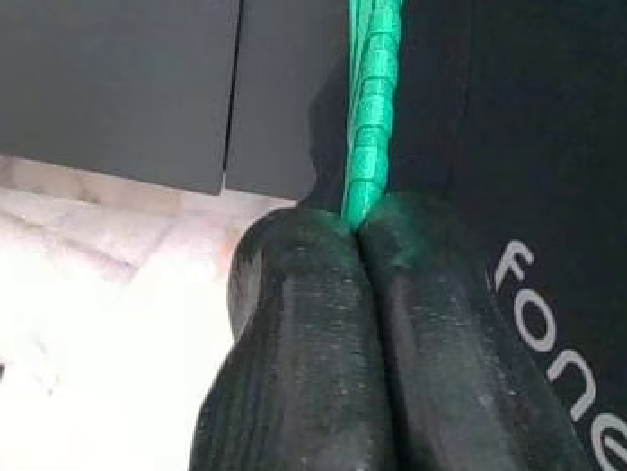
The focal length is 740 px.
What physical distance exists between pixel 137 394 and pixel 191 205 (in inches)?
11.00

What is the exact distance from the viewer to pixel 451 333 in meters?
0.07

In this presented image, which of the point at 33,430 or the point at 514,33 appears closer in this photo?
the point at 514,33

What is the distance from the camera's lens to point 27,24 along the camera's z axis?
60.6 centimetres

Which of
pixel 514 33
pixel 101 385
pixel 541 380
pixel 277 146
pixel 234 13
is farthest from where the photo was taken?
pixel 101 385

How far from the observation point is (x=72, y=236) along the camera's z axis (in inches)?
37.97

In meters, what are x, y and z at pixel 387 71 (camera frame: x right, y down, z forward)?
(0.010, -0.023, 0.102)

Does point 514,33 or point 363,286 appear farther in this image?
point 514,33

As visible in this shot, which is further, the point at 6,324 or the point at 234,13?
the point at 6,324

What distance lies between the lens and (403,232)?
83mm

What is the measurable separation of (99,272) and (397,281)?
0.91 meters

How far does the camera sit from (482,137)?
1.000 feet

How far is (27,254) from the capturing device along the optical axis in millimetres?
942

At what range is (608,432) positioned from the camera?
0.949 feet

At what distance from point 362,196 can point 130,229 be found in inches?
36.48

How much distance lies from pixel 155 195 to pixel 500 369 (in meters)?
0.99

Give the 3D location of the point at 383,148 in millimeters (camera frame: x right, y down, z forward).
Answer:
(9, -12, 97)

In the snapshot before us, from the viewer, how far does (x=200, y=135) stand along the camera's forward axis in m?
0.69

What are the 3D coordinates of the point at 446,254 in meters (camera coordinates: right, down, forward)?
(0.014, 0.002, 0.078)

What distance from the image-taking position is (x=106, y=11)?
582 mm

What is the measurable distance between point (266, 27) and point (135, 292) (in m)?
0.46

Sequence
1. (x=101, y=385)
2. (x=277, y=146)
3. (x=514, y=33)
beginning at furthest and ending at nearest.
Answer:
(x=101, y=385) → (x=277, y=146) → (x=514, y=33)
